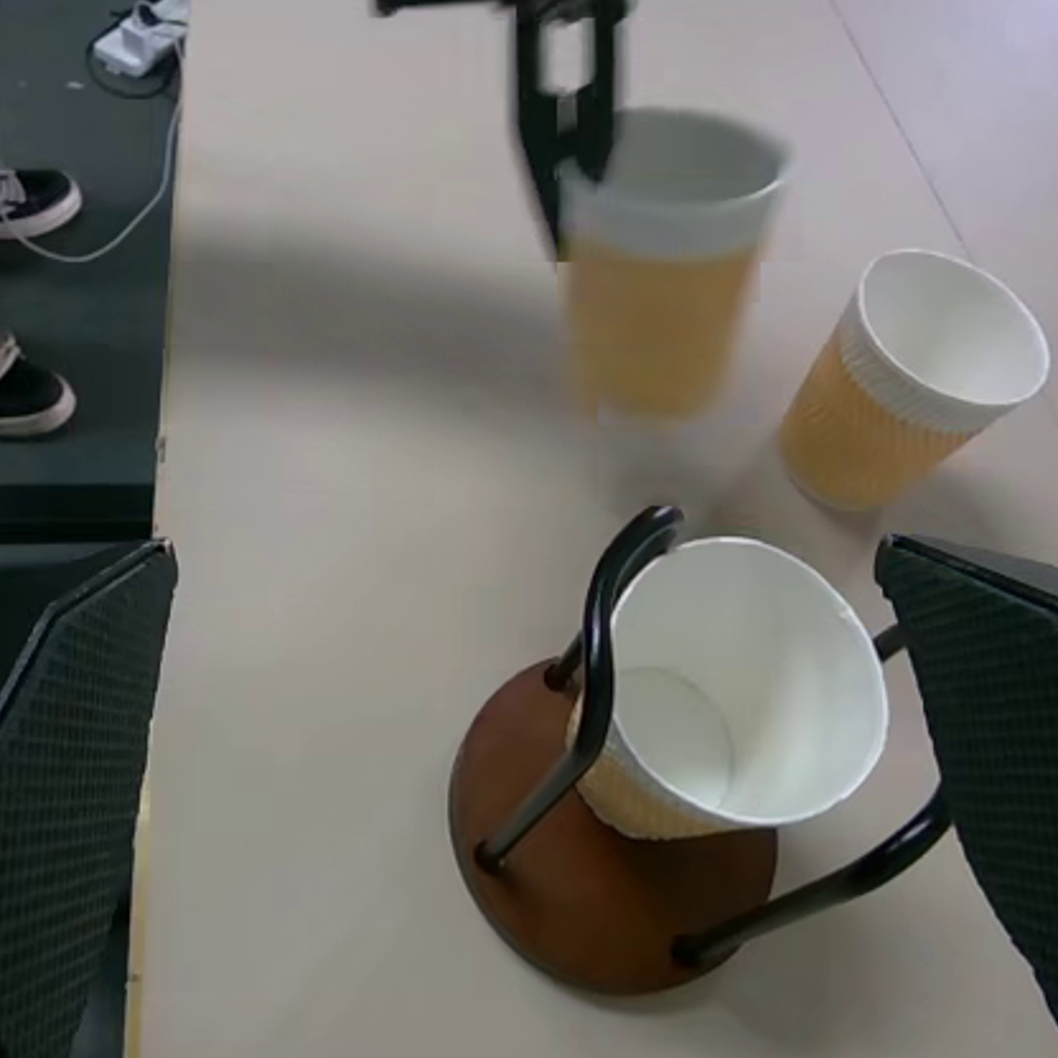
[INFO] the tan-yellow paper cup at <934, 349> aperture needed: 65 millimeters
